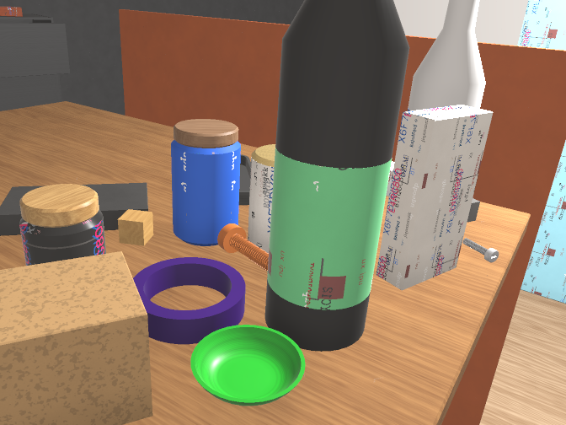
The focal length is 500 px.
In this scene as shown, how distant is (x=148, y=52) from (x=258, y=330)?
103.4 centimetres

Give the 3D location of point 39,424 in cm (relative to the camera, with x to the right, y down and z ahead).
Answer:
(-14.5, 12.6, 29.0)

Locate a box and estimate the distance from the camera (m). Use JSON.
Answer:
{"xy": [431, 192], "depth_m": 0.462}

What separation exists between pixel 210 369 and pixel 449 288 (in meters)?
0.265

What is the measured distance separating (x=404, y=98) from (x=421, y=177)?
20.97 inches

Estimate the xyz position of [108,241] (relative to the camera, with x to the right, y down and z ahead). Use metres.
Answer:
(-0.194, 0.032, 0.545)

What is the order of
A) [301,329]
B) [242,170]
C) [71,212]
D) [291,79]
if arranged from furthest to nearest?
[242,170] > [301,329] > [71,212] > [291,79]

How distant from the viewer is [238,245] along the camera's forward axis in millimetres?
519

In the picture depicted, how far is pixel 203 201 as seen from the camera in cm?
52.3

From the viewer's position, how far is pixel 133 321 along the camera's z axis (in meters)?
0.292

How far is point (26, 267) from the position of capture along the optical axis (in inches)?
13.02

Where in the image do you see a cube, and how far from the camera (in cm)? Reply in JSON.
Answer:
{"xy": [136, 227], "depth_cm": 53.4}

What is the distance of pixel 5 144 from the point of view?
2.751 ft

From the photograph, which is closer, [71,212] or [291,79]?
[291,79]

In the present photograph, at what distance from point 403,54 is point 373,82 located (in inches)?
1.15

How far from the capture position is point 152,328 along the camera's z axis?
39.5 cm

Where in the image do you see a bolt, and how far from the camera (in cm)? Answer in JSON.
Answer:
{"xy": [237, 242], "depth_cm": 52.3}

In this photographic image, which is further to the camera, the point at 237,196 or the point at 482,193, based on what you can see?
the point at 482,193

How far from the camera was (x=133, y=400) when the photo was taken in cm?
31.4

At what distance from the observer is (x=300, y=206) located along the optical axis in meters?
0.357
